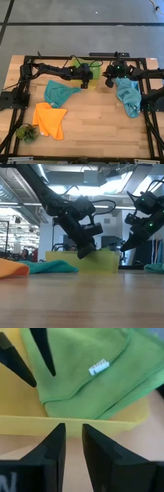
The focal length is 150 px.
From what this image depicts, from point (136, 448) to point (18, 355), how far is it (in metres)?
0.178

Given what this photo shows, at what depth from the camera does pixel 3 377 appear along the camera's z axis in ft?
0.679

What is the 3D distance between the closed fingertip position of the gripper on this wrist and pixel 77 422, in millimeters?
27

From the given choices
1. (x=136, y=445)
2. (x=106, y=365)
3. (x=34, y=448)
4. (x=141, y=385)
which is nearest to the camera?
(x=34, y=448)

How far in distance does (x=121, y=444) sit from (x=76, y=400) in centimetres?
7.9

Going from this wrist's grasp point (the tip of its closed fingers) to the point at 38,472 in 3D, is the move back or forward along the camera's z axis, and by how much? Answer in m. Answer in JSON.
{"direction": "back", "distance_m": 0.075}

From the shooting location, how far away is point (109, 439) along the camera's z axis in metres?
0.084

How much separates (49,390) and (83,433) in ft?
0.347

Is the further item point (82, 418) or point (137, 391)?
point (82, 418)

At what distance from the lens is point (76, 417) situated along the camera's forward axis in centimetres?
17.5

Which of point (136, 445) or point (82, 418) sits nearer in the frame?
point (82, 418)

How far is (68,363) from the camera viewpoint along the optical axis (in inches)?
7.65

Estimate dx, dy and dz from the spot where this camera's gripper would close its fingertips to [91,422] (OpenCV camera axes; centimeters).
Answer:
(1.4, -0.7, 2.6)

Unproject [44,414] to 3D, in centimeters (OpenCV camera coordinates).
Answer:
(-4.9, 0.6, 19.2)

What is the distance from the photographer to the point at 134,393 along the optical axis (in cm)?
15.0

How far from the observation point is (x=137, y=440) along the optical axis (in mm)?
200

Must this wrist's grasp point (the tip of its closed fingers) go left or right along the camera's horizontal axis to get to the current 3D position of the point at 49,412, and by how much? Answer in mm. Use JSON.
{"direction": "left", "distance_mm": 35}

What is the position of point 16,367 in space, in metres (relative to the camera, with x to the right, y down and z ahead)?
(-0.069, -0.045, 0.149)

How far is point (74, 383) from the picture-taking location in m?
0.184

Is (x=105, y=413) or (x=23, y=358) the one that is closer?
(x=105, y=413)

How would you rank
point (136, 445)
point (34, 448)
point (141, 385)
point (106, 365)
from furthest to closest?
point (136, 445) > point (106, 365) > point (141, 385) > point (34, 448)

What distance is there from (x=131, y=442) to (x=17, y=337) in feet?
0.784

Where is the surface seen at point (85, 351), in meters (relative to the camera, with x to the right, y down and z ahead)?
(0.003, -0.075, 0.191)

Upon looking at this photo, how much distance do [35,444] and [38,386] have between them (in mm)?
76

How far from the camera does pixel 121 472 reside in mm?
56

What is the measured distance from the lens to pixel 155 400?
0.242 m
